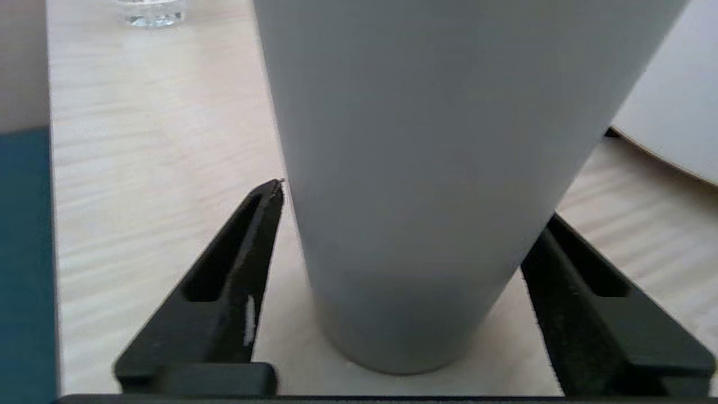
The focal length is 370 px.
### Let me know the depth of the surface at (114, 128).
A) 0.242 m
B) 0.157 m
A) 0.242 m

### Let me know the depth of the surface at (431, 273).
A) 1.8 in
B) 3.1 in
B) 3.1 in

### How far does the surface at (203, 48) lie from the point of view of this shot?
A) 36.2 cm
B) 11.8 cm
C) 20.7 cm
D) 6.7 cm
A) 36.2 cm

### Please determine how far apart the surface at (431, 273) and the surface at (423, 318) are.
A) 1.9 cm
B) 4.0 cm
A) 1.9 cm

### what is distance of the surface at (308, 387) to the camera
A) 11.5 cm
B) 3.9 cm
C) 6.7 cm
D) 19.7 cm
A) 11.5 cm

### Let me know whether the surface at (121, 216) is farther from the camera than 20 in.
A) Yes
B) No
B) No

